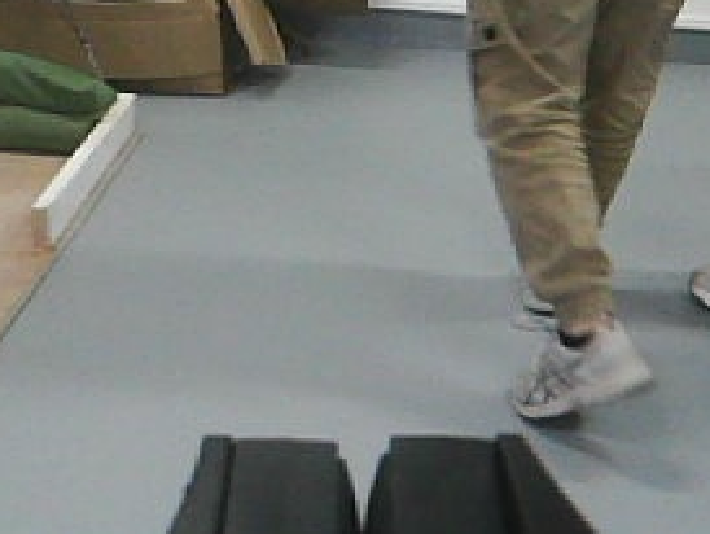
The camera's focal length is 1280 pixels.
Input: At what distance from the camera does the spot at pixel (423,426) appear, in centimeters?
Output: Approximately 185.1 centimeters.
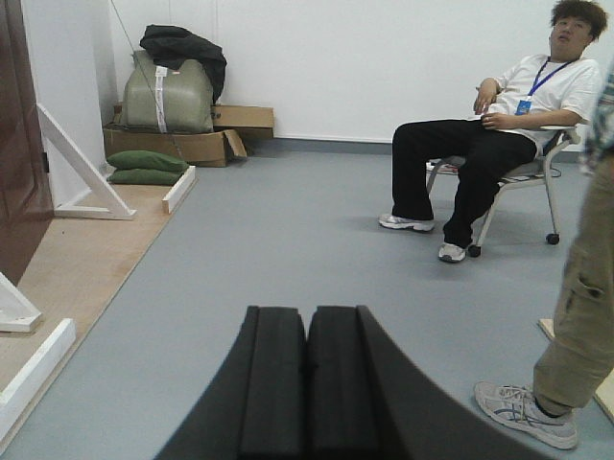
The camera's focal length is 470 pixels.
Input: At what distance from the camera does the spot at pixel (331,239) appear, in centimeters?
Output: Approximately 237.8 centimeters.
